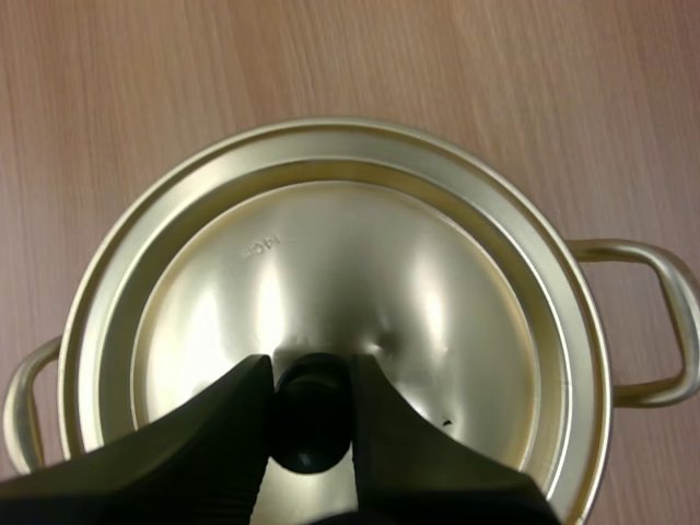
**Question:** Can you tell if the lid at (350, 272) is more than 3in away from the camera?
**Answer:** yes

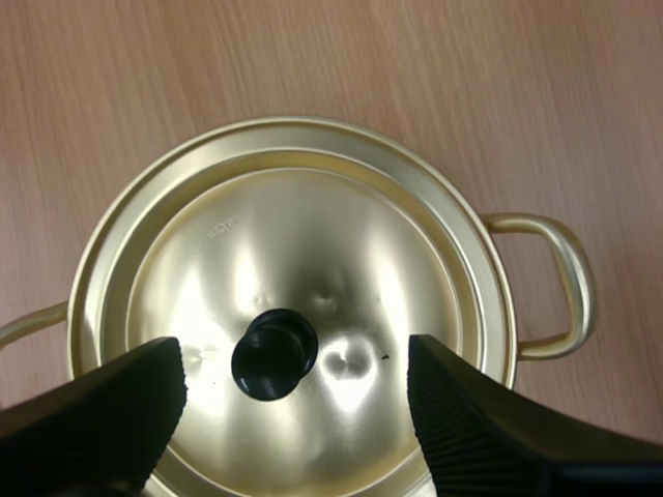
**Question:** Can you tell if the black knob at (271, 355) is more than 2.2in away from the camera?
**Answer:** yes

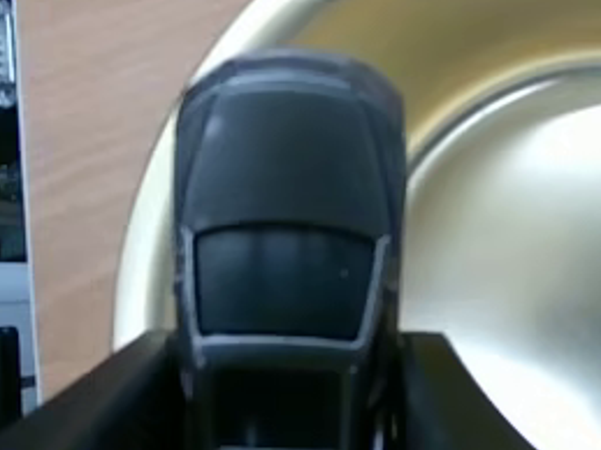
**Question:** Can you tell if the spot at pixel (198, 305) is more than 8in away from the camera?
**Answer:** no

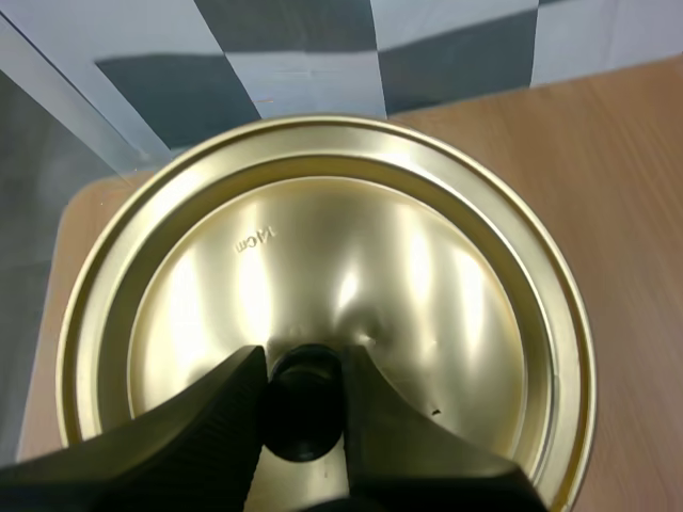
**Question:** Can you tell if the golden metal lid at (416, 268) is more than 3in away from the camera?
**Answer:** yes

